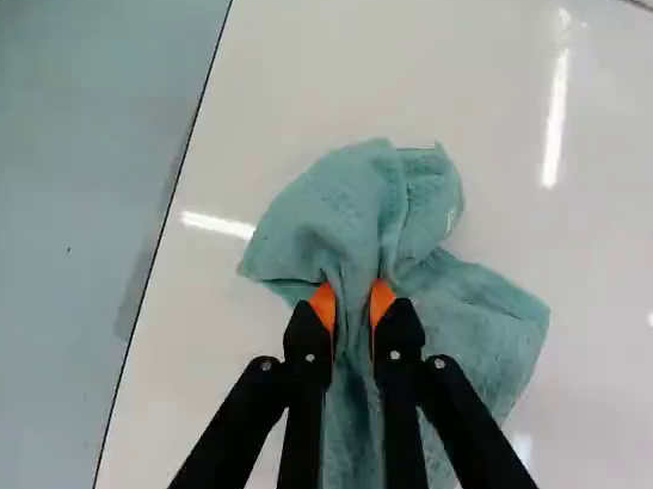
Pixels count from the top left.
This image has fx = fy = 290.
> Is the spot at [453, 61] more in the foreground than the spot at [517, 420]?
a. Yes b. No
b
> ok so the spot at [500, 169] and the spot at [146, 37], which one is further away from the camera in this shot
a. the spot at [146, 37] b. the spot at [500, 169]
a
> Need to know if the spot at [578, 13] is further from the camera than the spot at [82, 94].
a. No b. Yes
a
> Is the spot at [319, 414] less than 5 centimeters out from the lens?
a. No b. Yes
a
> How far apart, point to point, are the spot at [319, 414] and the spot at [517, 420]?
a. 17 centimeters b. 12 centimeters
a
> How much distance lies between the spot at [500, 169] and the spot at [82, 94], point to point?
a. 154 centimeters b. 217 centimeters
a
